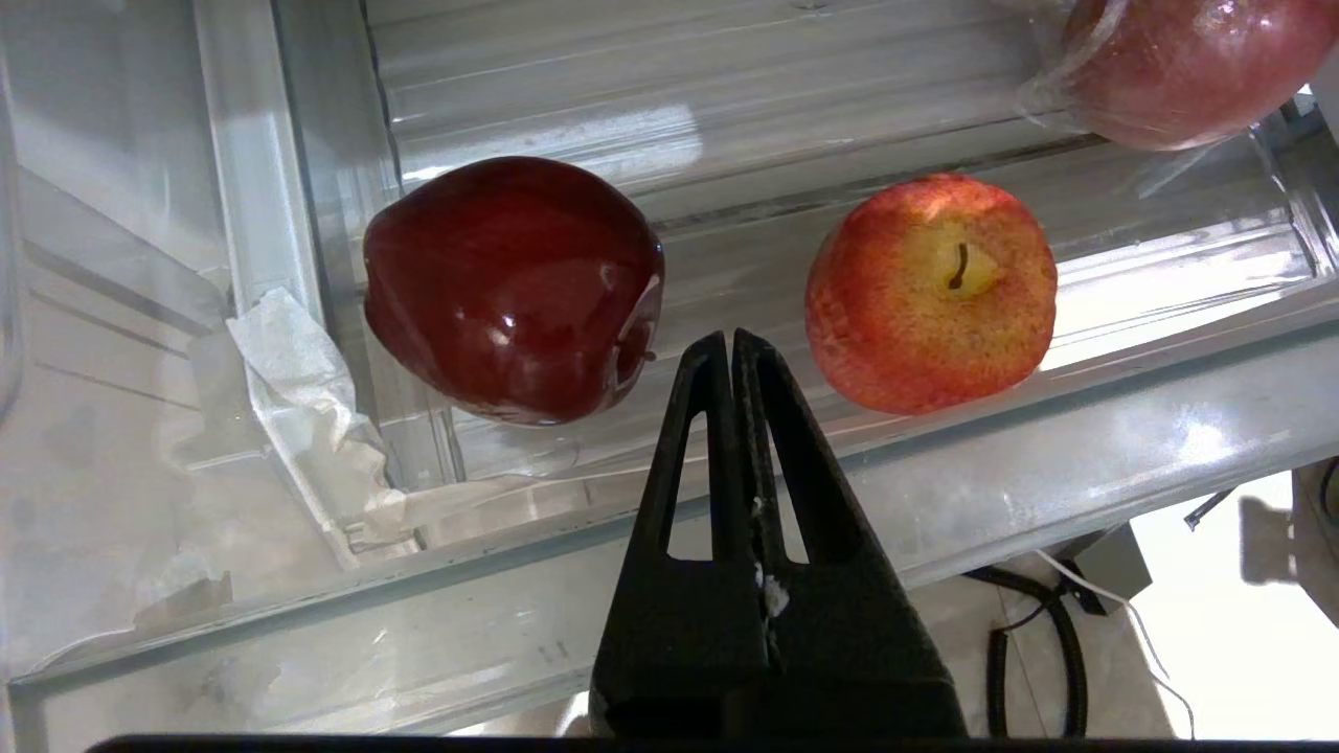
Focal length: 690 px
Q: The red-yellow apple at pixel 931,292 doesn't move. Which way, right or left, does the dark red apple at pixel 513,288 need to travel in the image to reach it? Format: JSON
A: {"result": "right"}
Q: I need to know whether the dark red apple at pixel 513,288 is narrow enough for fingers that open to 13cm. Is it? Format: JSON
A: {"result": true}
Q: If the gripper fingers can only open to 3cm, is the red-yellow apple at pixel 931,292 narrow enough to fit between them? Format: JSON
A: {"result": false}
